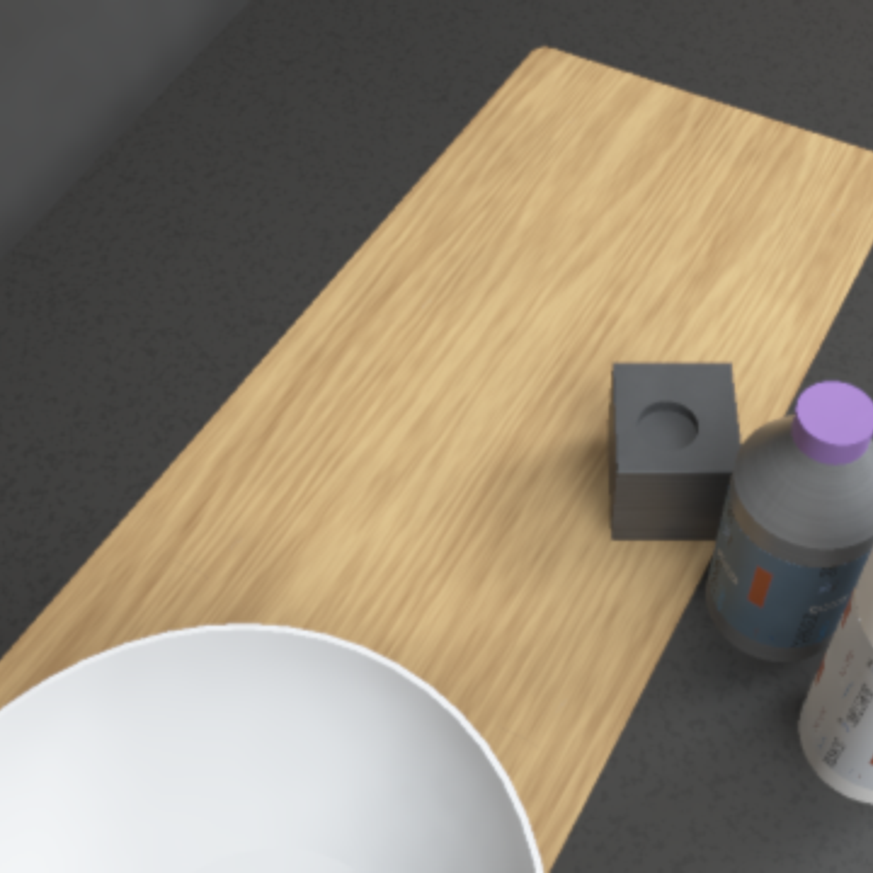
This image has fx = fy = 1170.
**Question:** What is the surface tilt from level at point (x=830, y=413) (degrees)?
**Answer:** 0

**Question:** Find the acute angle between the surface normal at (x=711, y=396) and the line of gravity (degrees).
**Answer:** 0

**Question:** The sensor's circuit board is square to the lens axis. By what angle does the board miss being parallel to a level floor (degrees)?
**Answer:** 37

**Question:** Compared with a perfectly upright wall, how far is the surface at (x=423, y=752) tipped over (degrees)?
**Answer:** 18

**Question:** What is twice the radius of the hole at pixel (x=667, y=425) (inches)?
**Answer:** 1.1

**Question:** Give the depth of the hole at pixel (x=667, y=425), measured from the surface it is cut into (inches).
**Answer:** 0.3

